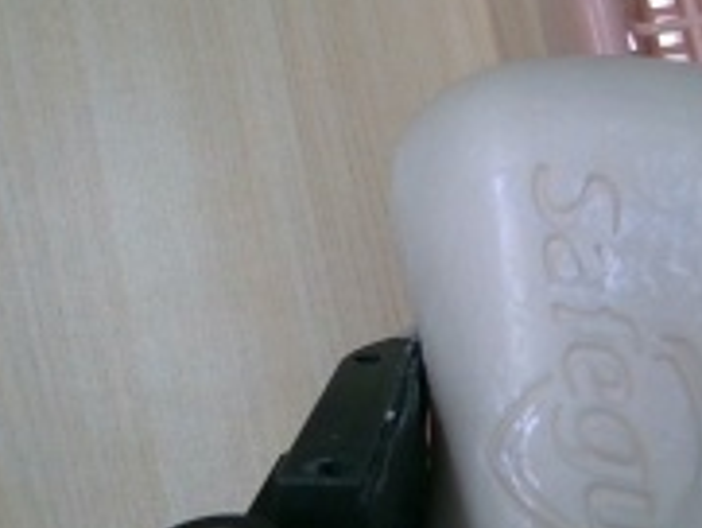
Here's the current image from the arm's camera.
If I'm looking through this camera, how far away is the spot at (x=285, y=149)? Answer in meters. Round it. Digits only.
0.18
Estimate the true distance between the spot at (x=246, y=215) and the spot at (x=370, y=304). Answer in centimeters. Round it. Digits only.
3
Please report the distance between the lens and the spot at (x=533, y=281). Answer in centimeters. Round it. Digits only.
7
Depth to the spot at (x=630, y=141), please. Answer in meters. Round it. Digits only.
0.07
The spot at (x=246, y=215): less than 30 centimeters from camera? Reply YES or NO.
YES
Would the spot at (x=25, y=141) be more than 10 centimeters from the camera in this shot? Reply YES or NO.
YES
